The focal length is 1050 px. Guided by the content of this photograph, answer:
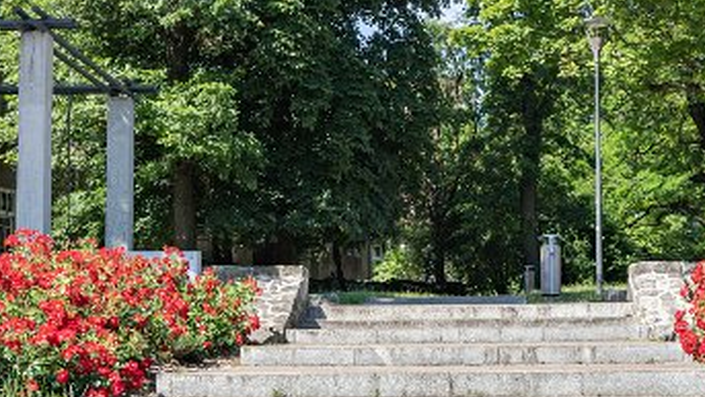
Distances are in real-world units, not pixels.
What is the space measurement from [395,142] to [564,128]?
38.1 feet

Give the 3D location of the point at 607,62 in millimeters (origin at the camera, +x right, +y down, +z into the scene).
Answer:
(5400, -2888, 22015)

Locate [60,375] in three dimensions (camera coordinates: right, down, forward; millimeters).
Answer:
(-2124, 1302, 7924)

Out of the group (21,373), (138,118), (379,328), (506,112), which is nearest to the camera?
(21,373)

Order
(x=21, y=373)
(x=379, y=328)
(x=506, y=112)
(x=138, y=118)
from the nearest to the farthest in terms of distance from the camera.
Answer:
(x=21, y=373) < (x=379, y=328) < (x=138, y=118) < (x=506, y=112)

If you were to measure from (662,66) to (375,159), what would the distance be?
6.58 m

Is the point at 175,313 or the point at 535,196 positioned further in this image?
the point at 535,196

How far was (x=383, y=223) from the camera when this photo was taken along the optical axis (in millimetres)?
23693

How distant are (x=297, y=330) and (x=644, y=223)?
25958mm

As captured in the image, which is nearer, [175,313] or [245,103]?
[175,313]

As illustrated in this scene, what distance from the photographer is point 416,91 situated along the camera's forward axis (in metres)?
24.9

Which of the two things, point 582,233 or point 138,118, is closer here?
point 138,118

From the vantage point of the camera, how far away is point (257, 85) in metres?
22.0

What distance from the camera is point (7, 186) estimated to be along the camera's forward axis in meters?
36.4

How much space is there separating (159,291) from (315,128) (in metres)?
12.5

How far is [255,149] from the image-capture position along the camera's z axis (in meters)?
20.5

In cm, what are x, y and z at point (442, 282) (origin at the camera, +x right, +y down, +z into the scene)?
(297, 277, 3435)

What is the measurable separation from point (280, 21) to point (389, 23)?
4.68 meters

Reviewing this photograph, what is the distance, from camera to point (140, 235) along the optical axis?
23801 millimetres

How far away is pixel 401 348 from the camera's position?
1073 centimetres

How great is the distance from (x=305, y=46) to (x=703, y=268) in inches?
491

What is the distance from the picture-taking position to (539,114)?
32197mm

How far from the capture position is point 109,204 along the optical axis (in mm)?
16274
